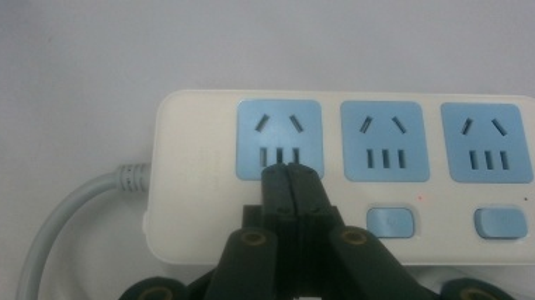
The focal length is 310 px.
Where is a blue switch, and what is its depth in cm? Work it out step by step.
Position in the image: (500, 222)
Edges: (475, 223), (525, 223)
Apparent size = 525 - 475 = 50 px
Actual size ≈ 1.9 cm
Depth = focal length * actual size / apparent size = 310 * 1.9 / 50 = 11.8 cm
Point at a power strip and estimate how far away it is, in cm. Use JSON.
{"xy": [434, 164], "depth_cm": 12.1}
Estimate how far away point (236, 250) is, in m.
0.067
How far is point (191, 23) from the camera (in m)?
0.169
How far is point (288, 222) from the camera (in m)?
0.076
